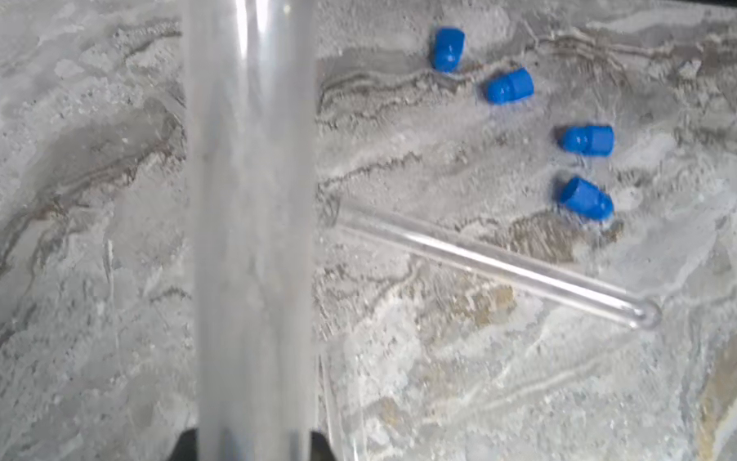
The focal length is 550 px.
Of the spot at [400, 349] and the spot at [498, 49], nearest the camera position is the spot at [400, 349].
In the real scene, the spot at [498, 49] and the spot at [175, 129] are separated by 7in, point to point.
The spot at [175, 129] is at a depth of 11in.
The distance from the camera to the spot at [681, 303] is 12in.
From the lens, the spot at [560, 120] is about 12in away.
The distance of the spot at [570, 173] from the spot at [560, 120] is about 1in.
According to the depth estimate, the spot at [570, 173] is 12in from the camera.
